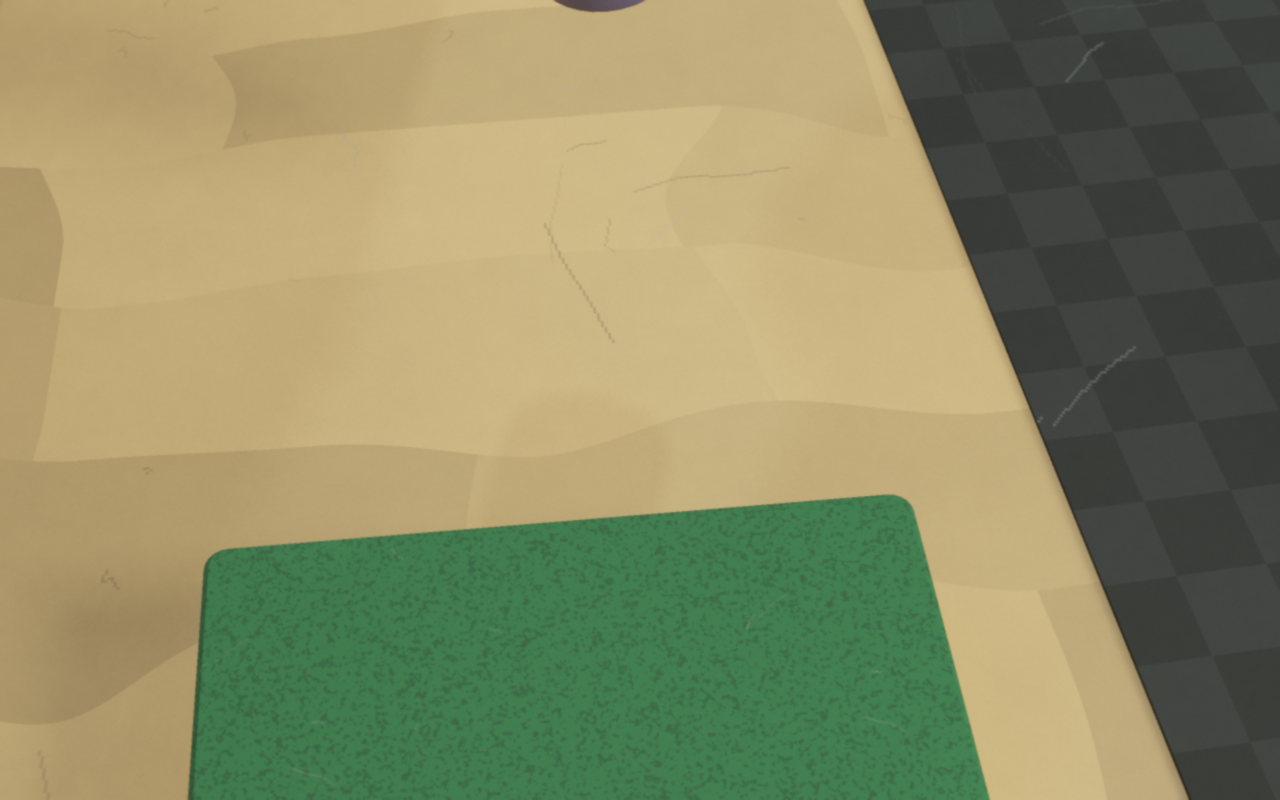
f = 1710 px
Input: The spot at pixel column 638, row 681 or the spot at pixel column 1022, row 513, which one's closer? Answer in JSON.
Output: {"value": "spot at pixel column 638, row 681"}
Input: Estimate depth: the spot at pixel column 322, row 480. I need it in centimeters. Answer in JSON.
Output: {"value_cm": 32.0}
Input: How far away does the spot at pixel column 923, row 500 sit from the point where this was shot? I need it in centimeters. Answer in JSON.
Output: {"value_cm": 31.8}
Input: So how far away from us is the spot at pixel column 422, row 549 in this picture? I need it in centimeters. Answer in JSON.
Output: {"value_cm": 27.1}
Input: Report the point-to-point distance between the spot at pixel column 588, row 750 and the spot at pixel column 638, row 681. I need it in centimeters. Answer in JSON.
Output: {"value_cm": 1.4}
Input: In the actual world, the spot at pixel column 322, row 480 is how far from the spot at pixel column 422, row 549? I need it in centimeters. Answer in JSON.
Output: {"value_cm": 5.6}
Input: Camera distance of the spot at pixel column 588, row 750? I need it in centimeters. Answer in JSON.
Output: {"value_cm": 24.8}
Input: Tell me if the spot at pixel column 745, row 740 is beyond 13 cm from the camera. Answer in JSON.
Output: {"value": true}
